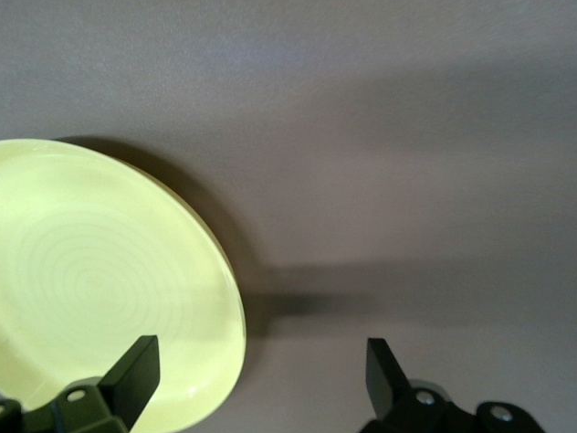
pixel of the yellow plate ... (x=96, y=290)
